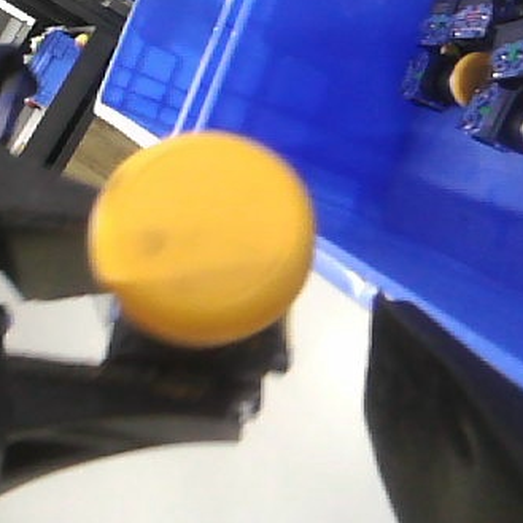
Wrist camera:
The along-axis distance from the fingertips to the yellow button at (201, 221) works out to 2 cm.
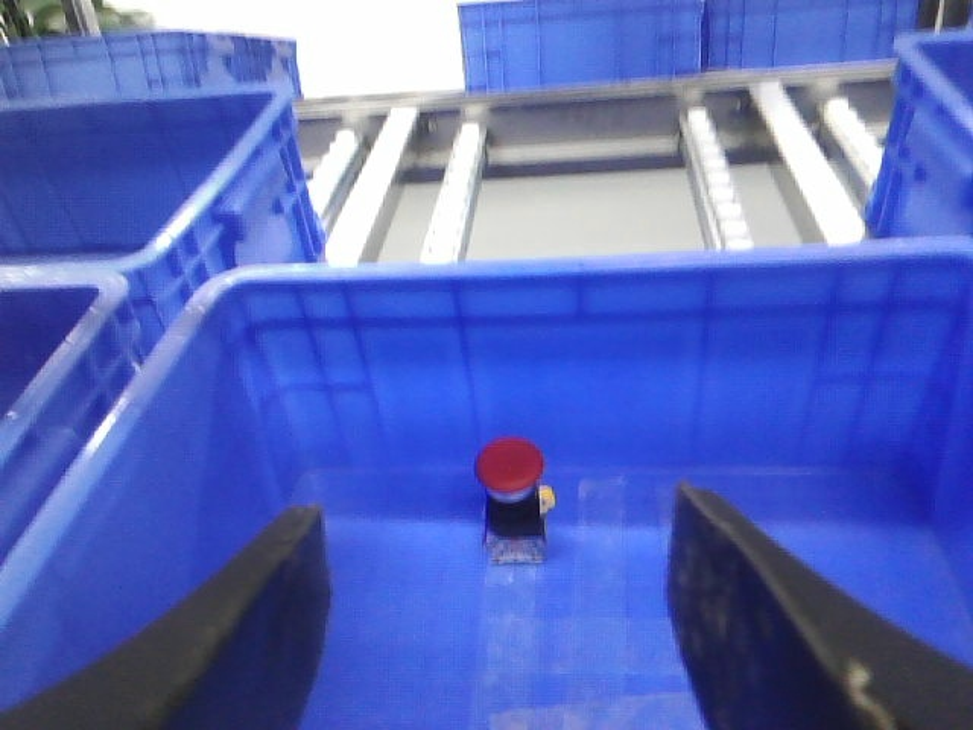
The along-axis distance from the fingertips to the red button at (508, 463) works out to 27 cm.
